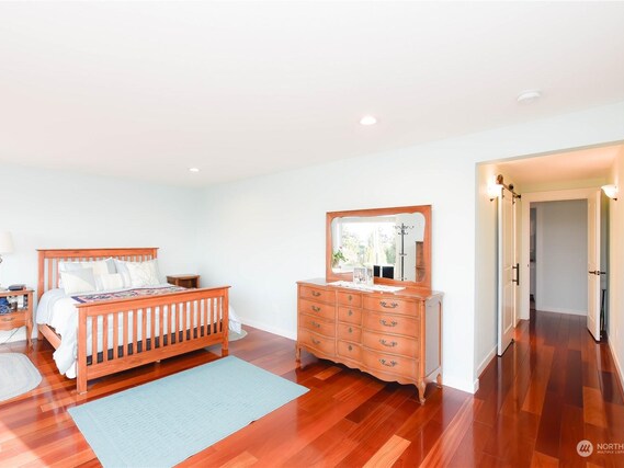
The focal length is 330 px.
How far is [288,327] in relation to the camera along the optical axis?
460cm

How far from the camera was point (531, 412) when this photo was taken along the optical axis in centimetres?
263

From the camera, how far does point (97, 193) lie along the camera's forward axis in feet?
16.4

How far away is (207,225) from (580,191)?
611 centimetres

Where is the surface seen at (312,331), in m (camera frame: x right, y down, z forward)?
(0.00, 1.08, 3.62)

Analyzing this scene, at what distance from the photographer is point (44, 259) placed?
14.5 ft

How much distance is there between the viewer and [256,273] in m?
5.09

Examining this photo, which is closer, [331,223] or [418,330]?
[418,330]

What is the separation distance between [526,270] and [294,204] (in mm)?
4261

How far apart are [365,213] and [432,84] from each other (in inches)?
72.3

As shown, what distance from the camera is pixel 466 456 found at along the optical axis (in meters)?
2.10

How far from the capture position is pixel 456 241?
10.2ft

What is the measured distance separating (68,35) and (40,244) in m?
4.11

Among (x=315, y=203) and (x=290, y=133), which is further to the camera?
(x=315, y=203)

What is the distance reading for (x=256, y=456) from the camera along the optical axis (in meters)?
2.08

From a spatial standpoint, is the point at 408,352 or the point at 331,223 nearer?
the point at 408,352

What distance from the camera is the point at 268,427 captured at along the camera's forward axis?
2.39 metres

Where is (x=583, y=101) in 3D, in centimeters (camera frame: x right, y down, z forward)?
(191, -93, 232)

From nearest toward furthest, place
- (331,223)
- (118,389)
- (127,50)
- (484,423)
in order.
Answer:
(127,50), (484,423), (118,389), (331,223)

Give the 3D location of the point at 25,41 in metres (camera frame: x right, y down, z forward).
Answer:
(-1.40, -0.94, 1.58)

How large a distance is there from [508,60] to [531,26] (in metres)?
0.29

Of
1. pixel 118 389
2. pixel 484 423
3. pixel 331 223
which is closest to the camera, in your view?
pixel 484 423

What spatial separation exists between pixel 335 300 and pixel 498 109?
2.21 metres
